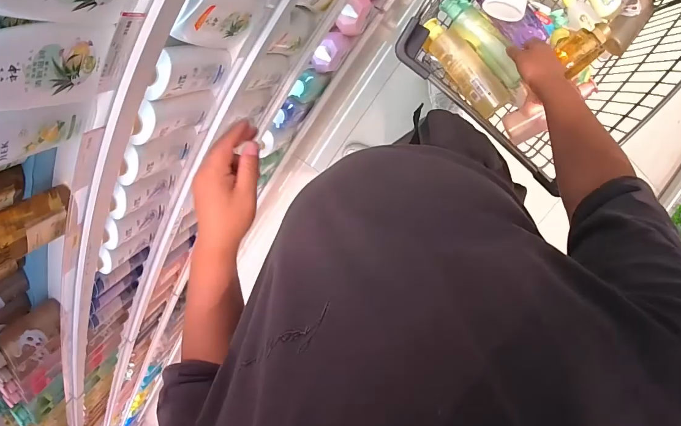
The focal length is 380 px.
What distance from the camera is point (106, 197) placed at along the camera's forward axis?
43.7 cm

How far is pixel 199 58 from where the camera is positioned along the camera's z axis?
52.3 centimetres

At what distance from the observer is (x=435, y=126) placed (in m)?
0.571

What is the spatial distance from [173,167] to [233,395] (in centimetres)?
52.2

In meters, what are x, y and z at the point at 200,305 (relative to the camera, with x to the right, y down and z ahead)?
(-0.155, 0.107, 0.392)

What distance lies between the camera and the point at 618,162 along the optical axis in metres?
0.289

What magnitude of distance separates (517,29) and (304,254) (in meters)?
0.632

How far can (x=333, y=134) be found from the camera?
4.444 feet

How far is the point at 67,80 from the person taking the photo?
11.08 inches

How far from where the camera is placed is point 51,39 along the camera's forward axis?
0.771 feet

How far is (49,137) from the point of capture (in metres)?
0.314

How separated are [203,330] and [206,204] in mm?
140

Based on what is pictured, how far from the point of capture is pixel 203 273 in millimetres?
396

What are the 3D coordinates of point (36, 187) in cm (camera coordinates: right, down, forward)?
(-43.6, -1.7, 40.7)

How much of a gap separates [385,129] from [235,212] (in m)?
1.108

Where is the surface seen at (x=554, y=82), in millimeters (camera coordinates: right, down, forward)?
(280, -162, 411)
